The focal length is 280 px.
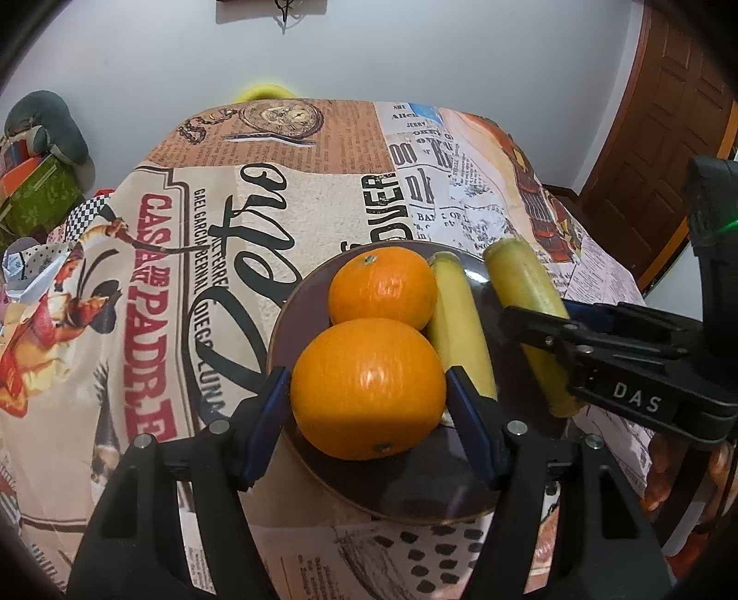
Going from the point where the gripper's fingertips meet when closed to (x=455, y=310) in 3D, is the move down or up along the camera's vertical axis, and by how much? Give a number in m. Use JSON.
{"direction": "up", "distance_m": 0.027}

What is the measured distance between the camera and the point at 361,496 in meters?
0.111

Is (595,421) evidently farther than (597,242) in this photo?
No

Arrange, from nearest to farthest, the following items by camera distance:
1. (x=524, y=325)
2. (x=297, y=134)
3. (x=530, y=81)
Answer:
(x=524, y=325)
(x=297, y=134)
(x=530, y=81)

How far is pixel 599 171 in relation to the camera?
1.369 m

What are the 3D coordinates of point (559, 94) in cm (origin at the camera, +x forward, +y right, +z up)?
(104.2, 109.4, 117.3)

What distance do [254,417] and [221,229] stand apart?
20.9 cm

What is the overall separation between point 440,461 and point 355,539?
64 mm

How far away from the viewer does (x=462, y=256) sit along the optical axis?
0.219m

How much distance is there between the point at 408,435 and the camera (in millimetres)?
99

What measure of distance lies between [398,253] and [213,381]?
13.3cm

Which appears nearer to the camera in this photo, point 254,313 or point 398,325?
point 398,325

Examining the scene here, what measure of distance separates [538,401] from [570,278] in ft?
0.561

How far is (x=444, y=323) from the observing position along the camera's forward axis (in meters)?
0.158

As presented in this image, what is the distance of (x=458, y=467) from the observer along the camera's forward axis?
0.429ft

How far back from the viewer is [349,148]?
342mm

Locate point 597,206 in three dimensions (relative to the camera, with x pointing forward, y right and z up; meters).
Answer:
(1.474, 1.635, 0.656)

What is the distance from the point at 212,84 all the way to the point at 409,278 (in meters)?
1.194

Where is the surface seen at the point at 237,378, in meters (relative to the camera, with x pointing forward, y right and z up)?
(0.151, -0.079, -0.048)

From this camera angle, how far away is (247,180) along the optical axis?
0.268m

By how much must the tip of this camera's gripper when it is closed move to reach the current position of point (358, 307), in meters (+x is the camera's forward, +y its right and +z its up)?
(0.010, -0.005, 0.030)

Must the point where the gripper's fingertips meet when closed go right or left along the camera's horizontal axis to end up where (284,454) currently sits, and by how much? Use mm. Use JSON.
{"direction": "left", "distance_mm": 45}

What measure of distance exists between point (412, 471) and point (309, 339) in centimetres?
9.5

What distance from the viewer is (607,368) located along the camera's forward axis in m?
0.070

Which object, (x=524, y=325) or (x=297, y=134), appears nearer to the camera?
(x=524, y=325)

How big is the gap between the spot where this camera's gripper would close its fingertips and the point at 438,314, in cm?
5.7

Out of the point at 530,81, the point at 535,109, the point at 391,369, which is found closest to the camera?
the point at 391,369
